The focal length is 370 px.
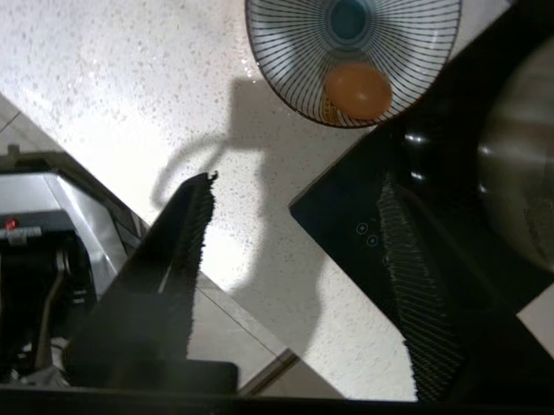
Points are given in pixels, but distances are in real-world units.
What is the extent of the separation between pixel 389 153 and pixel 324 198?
0.076 m

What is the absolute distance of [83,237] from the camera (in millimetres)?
912

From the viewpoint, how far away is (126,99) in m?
0.303

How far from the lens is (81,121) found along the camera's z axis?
0.300m

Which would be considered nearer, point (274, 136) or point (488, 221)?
point (274, 136)

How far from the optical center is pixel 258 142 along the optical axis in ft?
1.108

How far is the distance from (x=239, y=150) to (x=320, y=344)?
0.784 feet

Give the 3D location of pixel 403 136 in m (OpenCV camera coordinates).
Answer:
(0.120, -0.067, 0.359)

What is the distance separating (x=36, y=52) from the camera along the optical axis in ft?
0.914

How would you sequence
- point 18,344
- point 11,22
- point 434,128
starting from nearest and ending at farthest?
point 11,22 < point 434,128 < point 18,344

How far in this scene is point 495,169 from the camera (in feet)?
1.136

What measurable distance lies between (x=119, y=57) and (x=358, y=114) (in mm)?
199

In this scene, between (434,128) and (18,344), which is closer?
(434,128)

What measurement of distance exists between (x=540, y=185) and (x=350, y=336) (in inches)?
9.49

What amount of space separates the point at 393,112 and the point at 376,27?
0.073m

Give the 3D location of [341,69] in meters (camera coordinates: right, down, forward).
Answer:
(0.052, -0.112, 0.303)

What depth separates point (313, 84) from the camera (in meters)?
0.318

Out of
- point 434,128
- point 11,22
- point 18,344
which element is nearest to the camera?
point 11,22

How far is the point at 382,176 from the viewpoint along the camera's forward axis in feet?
1.202

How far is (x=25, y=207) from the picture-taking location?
85.4 centimetres

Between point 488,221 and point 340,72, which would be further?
point 488,221

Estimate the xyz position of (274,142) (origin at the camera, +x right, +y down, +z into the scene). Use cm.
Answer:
(-0.3, -6.0, 34.1)

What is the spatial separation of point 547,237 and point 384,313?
0.174 metres
